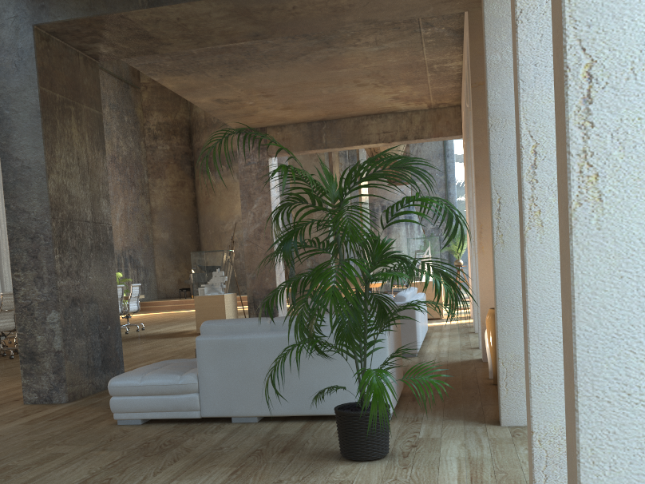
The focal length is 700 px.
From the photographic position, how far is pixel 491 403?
4.95 metres

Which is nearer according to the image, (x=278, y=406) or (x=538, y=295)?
(x=538, y=295)

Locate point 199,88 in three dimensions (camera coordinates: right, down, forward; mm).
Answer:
(-1825, -2260, 10756)

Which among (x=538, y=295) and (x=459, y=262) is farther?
(x=459, y=262)

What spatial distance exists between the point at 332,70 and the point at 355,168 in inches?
264

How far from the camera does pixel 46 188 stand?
6.14m

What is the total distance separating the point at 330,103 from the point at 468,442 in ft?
29.8

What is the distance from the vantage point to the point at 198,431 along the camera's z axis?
180 inches

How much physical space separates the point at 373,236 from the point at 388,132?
9.68 meters

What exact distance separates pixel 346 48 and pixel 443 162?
10.6 m

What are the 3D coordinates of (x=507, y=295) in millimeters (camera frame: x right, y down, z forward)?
(1119, 329, 4266)

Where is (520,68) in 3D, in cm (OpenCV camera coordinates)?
(65, -56, 241)

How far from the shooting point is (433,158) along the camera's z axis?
19.6m

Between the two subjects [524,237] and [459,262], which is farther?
[459,262]

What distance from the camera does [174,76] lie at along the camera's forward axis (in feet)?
33.0

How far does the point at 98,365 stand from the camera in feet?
21.8

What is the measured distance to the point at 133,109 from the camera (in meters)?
28.1

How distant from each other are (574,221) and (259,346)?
3533 mm

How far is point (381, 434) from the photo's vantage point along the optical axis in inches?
143

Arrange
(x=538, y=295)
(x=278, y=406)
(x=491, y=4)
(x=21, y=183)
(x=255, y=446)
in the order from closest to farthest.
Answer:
(x=538, y=295) → (x=255, y=446) → (x=491, y=4) → (x=278, y=406) → (x=21, y=183)

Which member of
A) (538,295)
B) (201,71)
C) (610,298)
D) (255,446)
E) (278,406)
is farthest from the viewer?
(201,71)

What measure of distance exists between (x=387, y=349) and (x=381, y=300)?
76 cm

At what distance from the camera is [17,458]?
4127mm
